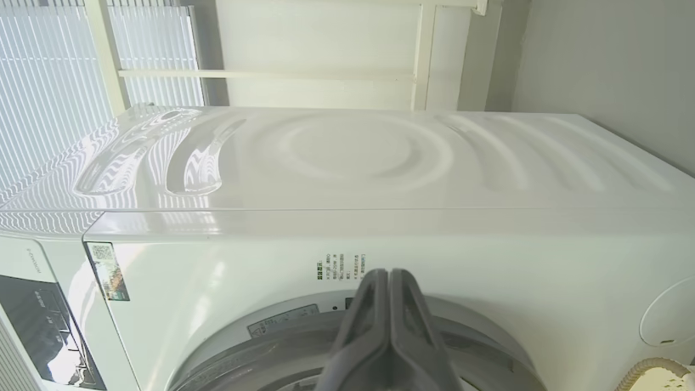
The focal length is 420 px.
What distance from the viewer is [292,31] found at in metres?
1.304

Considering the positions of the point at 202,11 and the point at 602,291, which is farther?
the point at 202,11

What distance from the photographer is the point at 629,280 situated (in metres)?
0.412

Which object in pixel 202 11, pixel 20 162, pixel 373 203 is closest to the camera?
pixel 373 203

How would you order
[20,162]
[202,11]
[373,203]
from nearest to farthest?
[373,203]
[202,11]
[20,162]

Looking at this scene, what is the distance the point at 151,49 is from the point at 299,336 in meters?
1.214

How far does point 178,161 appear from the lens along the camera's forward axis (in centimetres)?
52.6

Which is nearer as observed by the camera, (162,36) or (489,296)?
(489,296)

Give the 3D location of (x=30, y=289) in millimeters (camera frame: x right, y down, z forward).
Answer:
(-302, 89, 402)

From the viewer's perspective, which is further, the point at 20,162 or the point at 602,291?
the point at 20,162

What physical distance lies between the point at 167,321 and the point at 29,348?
0.167 m

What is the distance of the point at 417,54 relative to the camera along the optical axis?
4.037 feet

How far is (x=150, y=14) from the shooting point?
1.278 metres

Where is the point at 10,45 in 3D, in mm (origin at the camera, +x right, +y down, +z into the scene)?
(-988, -436, 1317)

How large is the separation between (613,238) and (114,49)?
1264 mm

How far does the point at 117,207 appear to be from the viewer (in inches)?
16.41

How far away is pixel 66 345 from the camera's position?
431 millimetres

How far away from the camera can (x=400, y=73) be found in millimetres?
1350

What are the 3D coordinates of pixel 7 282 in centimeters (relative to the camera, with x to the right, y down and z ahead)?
(-32.3, 8.3, 40.2)

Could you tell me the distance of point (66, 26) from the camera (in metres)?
1.299

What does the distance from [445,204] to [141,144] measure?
1.336ft

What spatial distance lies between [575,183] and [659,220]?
0.104 metres

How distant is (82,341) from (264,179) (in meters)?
0.249
